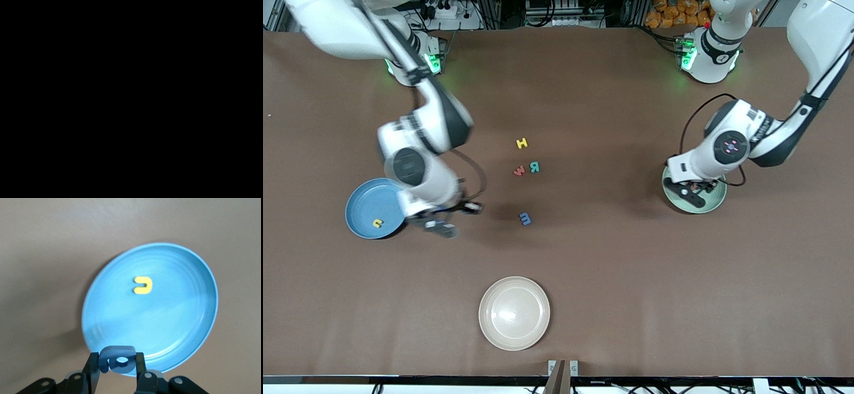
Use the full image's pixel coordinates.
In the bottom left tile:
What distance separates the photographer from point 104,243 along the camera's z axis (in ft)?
0.699

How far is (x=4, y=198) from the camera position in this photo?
0.175 metres

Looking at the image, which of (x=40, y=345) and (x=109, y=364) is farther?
(x=40, y=345)

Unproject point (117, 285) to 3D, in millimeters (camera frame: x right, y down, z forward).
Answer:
(-17, -14, 229)

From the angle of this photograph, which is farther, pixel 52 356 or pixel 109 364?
pixel 52 356

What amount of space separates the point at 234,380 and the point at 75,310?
0.358 m

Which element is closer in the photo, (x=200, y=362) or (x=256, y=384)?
(x=200, y=362)

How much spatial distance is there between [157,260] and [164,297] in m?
0.056

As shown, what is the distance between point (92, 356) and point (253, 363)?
37.0 centimetres

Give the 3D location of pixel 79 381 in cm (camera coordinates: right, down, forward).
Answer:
(-3.3, 5.5, 11.0)

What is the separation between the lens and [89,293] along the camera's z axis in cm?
20.1

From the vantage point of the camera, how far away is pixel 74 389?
0.325 feet

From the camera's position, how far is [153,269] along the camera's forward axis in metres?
0.235

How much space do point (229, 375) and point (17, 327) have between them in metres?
0.393

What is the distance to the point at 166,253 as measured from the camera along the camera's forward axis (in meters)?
0.225

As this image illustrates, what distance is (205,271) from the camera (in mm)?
239

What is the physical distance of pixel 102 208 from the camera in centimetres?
20.1
